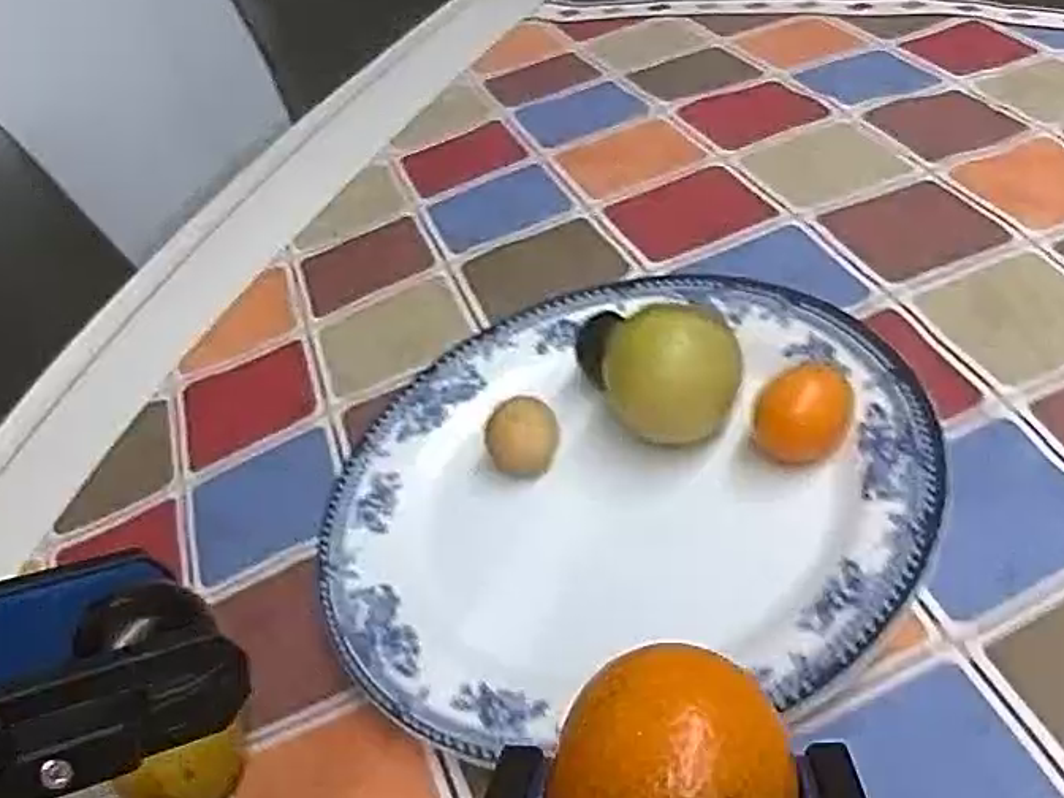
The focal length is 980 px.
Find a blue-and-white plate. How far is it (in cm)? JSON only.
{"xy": [477, 596], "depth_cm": 31.9}
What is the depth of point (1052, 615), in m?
0.279
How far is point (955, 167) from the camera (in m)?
0.445
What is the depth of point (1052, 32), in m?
0.540
